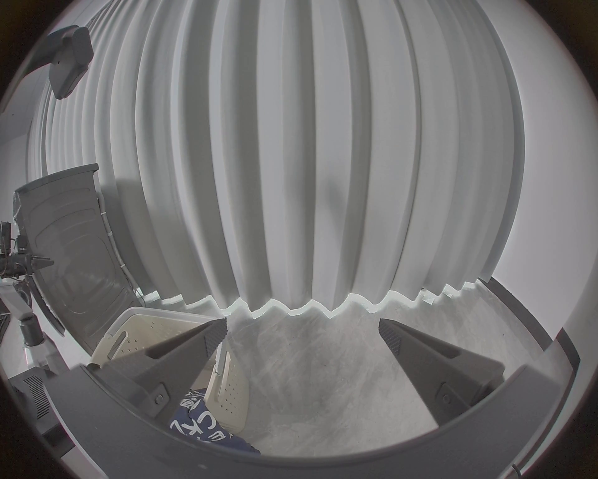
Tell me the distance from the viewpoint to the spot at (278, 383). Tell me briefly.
In camera coordinates, the spot at (278, 383) has a depth of 47.0 centimetres.
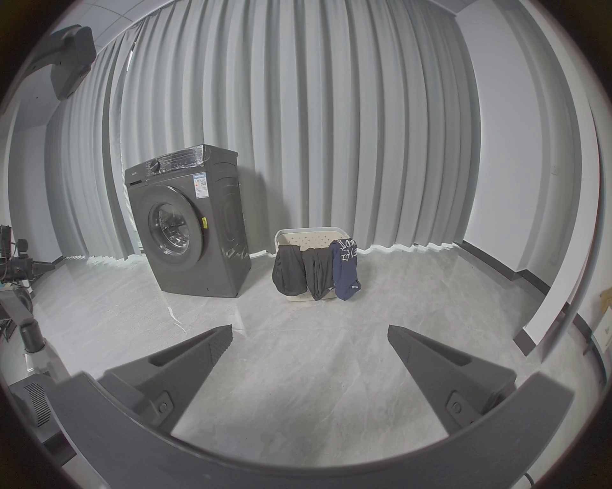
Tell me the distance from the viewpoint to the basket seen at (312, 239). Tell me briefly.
In camera coordinates, the basket seen at (312, 239) has a depth of 101.7 centimetres.
